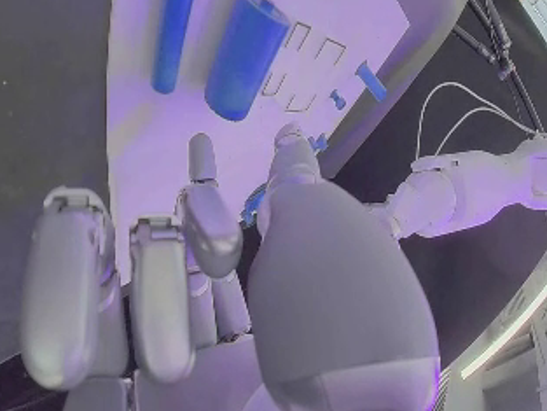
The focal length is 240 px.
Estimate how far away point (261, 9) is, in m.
0.105
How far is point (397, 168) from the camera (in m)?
0.666
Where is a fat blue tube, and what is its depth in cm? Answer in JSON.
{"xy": [256, 30], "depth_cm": 11.0}
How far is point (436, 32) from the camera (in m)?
0.399
